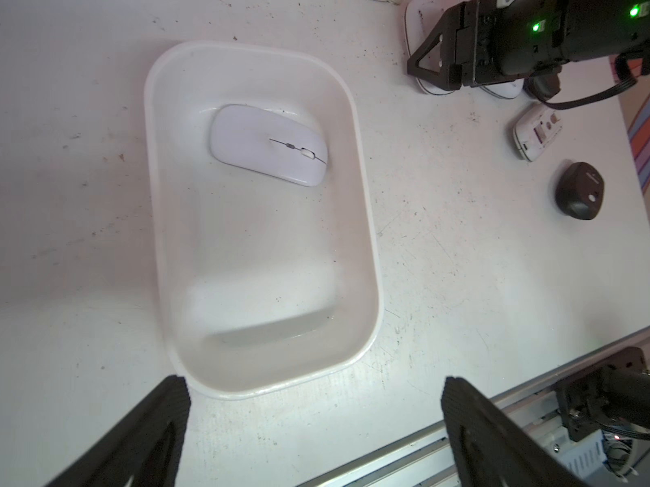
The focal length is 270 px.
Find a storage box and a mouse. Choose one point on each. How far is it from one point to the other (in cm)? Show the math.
Storage box: at (366, 237), depth ≈ 23.5 cm
Mouse: at (266, 144), depth ≈ 24.8 cm
Offset across the image ≈ 11.9 cm
Depth offset = 24.8 - 23.5 = 1.3 cm
Straight-line distance = √(offset across the image² + depth offset²) = √(11.9² + 1.3²) = 12.0 cm
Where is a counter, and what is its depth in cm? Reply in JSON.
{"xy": [39, 211], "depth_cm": 21.0}
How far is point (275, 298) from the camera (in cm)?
25.8
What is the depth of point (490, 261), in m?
0.356
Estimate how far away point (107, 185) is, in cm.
22.7
